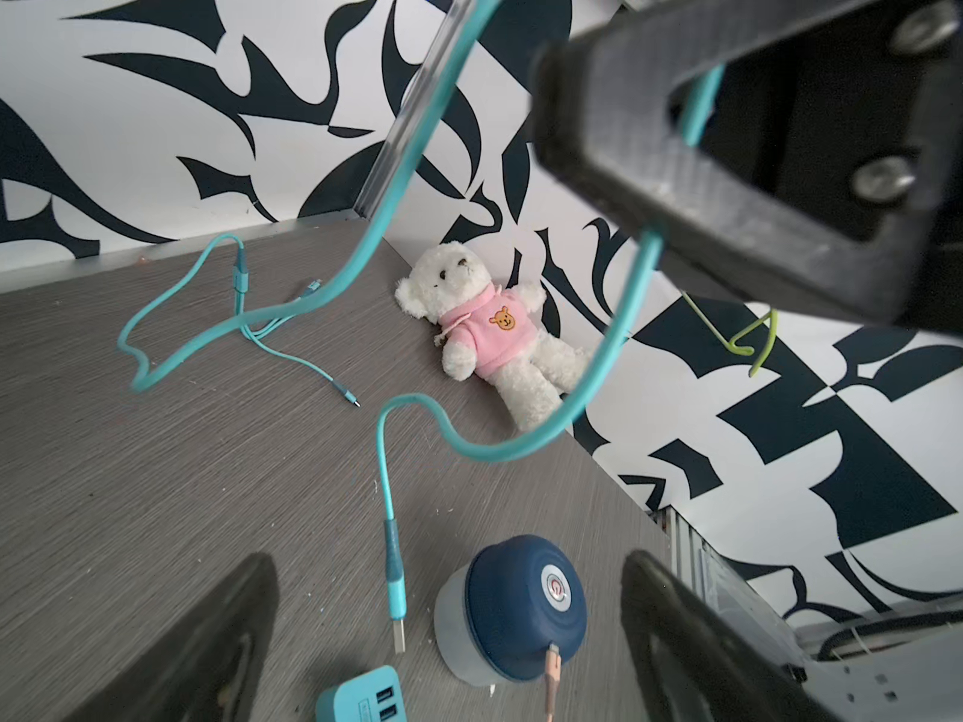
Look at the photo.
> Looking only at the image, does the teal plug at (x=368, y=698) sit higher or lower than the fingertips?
Lower
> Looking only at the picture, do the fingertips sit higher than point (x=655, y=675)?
Yes
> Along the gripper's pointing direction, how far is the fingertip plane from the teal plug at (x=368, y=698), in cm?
8 cm
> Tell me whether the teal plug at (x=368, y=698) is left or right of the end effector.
Left
